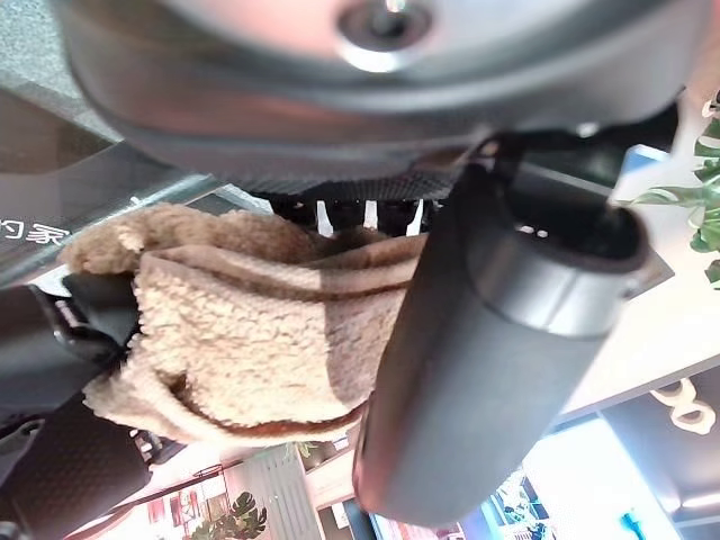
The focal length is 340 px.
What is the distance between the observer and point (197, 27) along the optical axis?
40 millimetres

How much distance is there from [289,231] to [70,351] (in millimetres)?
69

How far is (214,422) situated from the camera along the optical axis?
0.336 feet

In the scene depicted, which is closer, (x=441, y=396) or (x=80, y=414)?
(x=441, y=396)

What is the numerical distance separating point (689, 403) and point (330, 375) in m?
1.466

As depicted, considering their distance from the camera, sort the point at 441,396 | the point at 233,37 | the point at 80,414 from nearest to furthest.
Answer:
the point at 233,37 < the point at 441,396 < the point at 80,414

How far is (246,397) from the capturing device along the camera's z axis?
10.0cm

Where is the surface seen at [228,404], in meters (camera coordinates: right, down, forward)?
(-0.043, 0.036, 0.100)

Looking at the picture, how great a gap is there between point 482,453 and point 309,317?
0.050 meters

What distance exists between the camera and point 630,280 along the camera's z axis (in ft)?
0.160

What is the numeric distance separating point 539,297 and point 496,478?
4.6 cm

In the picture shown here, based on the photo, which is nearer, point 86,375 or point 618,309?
point 618,309

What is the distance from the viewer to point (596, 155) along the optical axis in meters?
0.051

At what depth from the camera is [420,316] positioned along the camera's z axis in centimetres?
6.4

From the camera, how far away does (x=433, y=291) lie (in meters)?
0.061

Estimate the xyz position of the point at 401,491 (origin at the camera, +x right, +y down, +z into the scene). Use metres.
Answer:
(0.006, 0.049, 0.079)

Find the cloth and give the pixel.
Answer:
[258, 326]

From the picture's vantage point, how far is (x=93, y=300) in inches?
3.92
